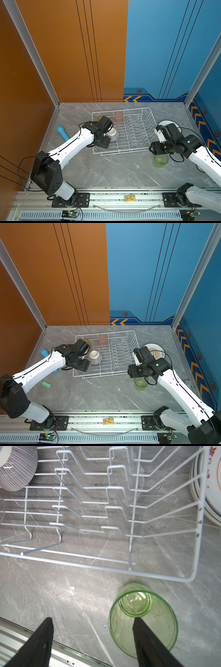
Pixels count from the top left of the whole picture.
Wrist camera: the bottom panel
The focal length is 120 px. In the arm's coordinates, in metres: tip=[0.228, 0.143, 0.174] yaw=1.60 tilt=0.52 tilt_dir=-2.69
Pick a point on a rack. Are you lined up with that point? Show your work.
Rack: pixel (199, 522)
Going straight down, the gripper lands at: (112, 579)
Offset right in the image ≈ 0.094 m
Offset up in the image ≈ 0.078 m
Image right, in the arm's axes = (cos(yaw), sin(yaw)) = (cos(1.60), sin(1.60)) = (-0.029, 1.000)
Image up, in the arm's axes = (-sin(yaw), cos(yaw)) = (-1.000, -0.029)
Move = offset right * image right + offset up * image up = 0.094 * (-0.029, 1.000) + 0.078 * (-1.000, -0.029) = (-0.081, 0.092) m
Goal = tip + move = (0.228, 0.143) + (-0.081, 0.092) = (0.147, 0.235) m
Distance to move = sqrt((-0.081)^2 + 0.092^2) = 0.123 m
Lined up (within 0.02 m)? 0.123 >= 0.02, so no
